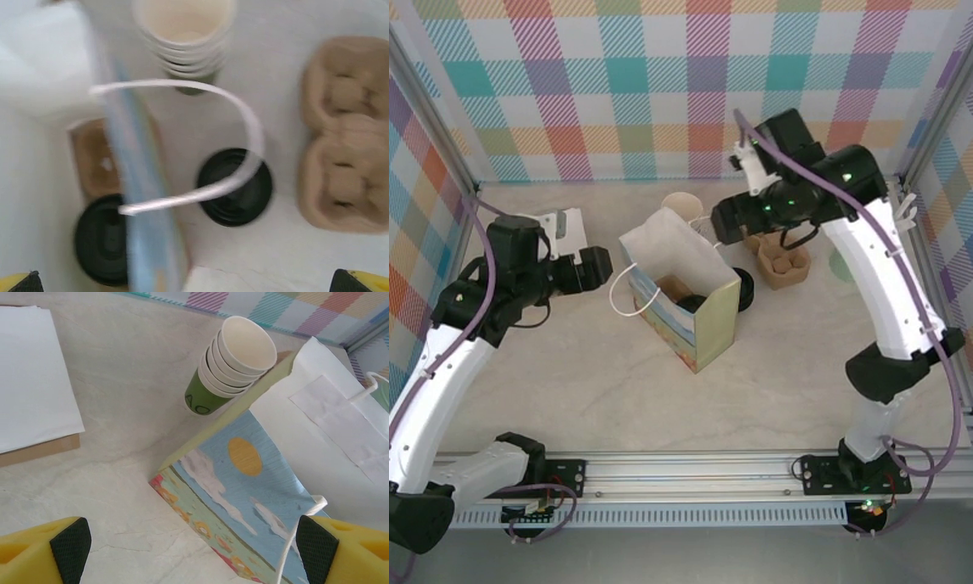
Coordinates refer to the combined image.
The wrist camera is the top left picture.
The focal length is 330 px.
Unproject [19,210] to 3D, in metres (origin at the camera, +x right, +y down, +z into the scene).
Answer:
(-0.151, 0.056, 0.278)

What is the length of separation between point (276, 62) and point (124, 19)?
0.756 feet

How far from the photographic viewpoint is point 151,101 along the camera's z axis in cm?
46.9

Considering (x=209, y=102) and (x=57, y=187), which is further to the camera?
(x=209, y=102)

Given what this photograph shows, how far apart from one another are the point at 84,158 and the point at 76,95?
117 millimetres

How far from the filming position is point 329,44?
14.94 inches

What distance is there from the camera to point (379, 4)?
483 millimetres

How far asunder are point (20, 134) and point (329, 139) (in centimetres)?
31.5

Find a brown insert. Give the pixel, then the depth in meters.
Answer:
(91, 159), 0.420 meters

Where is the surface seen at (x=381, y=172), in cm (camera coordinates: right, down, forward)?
(20.4, 3.0, 36.8)

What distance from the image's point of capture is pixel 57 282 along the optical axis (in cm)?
30.3

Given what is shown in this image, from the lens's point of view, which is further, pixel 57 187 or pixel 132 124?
pixel 57 187

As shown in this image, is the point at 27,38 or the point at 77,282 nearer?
the point at 27,38

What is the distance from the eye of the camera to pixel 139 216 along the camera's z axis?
0.19m

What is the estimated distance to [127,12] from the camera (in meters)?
0.50

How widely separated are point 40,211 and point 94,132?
14.0 cm

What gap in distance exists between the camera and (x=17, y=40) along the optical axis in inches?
8.33

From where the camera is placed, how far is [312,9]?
486 millimetres
